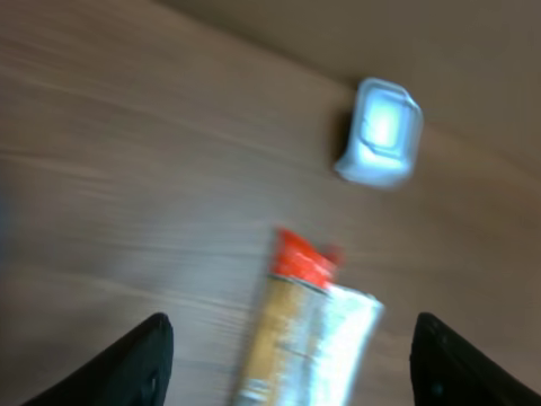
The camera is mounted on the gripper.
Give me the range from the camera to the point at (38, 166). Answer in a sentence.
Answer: I'd estimate 406 mm.
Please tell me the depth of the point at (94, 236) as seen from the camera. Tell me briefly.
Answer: 411 mm, roughly.
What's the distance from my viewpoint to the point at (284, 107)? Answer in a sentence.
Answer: It's 535 mm away.
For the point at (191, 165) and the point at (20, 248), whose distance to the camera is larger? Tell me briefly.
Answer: The point at (191, 165), I'd say.
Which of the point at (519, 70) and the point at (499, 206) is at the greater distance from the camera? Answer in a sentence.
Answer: The more distant is the point at (499, 206).
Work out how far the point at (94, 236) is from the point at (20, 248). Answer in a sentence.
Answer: My estimate is 68 mm.
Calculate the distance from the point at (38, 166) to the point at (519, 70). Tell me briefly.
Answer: Best guess: 646 mm.
